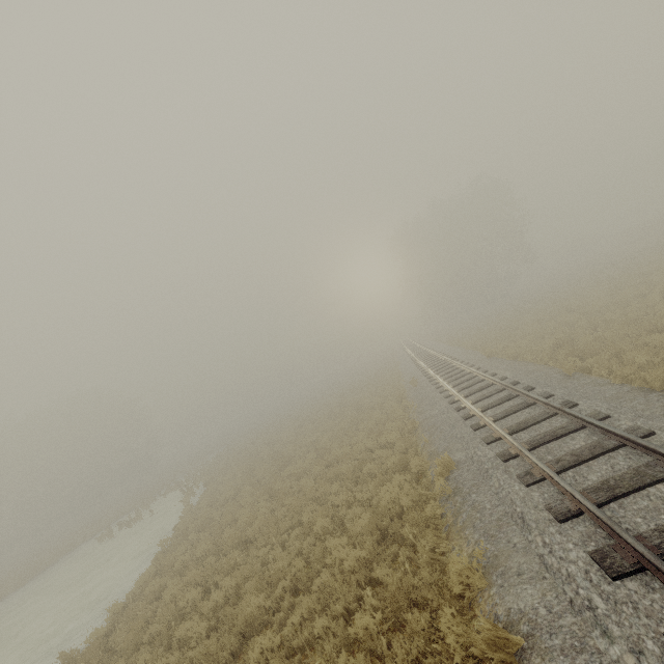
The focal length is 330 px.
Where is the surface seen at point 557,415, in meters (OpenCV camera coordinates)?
(5.81, 2.15, 8.55)

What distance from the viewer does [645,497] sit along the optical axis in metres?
4.93

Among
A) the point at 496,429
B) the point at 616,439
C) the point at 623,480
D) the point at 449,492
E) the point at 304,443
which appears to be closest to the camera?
the point at 623,480

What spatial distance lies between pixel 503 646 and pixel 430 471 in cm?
544

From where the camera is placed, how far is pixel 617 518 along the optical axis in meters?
4.82

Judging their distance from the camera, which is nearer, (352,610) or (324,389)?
(352,610)

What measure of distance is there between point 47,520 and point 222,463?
1243 inches

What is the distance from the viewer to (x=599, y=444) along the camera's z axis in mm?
6527

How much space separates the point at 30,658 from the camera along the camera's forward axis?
42.1 feet

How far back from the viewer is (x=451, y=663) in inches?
172

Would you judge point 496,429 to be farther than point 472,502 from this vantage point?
Yes

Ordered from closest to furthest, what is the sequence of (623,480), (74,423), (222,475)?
(623,480), (222,475), (74,423)

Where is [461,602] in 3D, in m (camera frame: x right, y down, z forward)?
(1.99, 4.16, 5.11)

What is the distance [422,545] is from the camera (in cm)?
673

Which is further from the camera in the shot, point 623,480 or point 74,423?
point 74,423

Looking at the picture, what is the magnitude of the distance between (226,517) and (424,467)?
29.9 ft

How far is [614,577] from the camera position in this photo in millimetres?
4020
